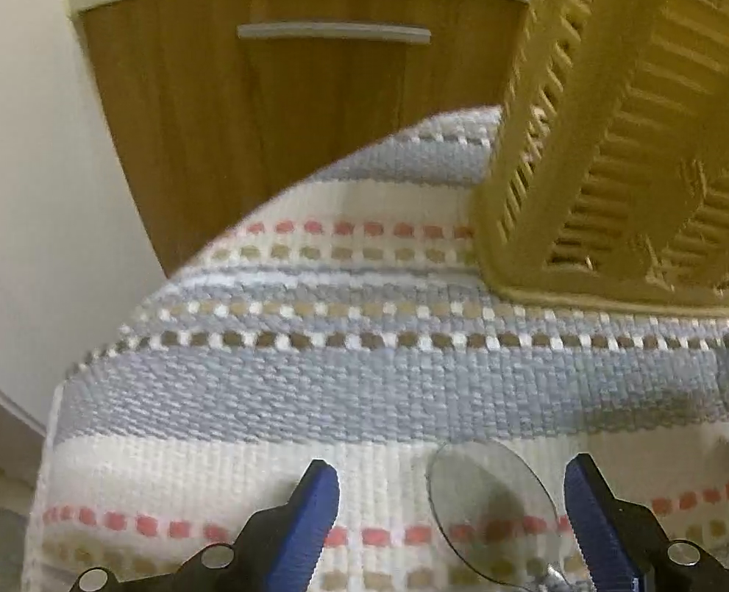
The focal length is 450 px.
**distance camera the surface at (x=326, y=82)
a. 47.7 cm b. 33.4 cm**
b.

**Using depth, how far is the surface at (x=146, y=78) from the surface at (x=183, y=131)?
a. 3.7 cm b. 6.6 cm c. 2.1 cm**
b.

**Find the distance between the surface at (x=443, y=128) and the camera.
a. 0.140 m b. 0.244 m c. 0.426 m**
b.

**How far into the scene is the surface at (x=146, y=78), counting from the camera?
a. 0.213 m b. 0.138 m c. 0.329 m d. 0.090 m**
c.

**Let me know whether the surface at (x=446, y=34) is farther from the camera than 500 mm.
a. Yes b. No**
b.

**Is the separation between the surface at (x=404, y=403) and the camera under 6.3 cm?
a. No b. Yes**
a.

